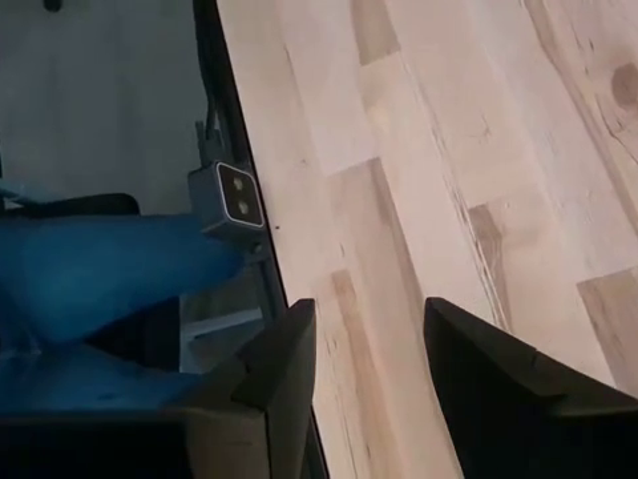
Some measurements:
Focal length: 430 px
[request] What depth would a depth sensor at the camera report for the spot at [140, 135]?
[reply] 158.4cm
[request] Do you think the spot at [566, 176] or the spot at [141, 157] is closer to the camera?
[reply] The spot at [566, 176]
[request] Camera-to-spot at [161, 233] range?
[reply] 69.1cm
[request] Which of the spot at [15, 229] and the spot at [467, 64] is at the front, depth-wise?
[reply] The spot at [467, 64]
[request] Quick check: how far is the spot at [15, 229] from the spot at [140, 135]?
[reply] 97.9cm
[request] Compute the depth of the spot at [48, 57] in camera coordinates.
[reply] 185.1cm
